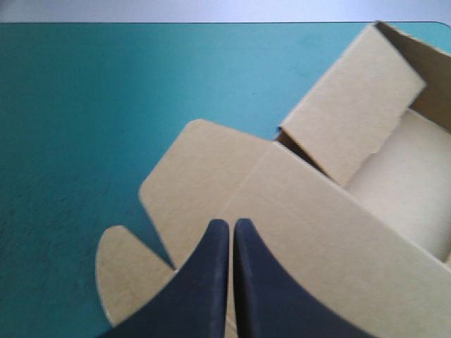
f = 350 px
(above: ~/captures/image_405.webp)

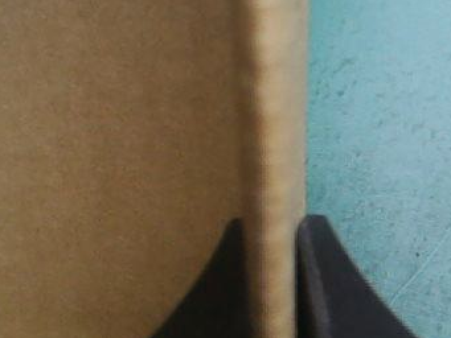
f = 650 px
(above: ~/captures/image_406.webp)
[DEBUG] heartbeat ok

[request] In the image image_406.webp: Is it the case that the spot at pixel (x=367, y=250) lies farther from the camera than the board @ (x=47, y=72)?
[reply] Yes
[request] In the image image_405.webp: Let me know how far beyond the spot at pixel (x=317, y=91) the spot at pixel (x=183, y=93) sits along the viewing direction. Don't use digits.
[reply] One hundred fifty millimetres
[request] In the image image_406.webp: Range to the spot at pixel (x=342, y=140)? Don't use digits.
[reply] Three hundred ninety-one millimetres
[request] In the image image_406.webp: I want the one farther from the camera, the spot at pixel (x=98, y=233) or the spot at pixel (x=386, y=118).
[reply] The spot at pixel (x=386, y=118)
